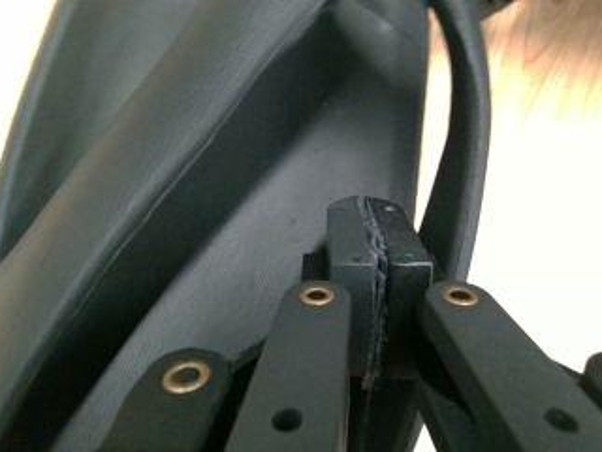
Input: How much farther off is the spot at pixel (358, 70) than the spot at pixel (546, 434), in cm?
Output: 10.2
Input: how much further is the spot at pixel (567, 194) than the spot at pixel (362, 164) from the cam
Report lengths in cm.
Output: 3.5
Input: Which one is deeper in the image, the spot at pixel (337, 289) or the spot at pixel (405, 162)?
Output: spot at pixel (405, 162)
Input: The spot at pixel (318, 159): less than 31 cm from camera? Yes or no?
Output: yes
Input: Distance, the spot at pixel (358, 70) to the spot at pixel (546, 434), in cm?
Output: 13.0
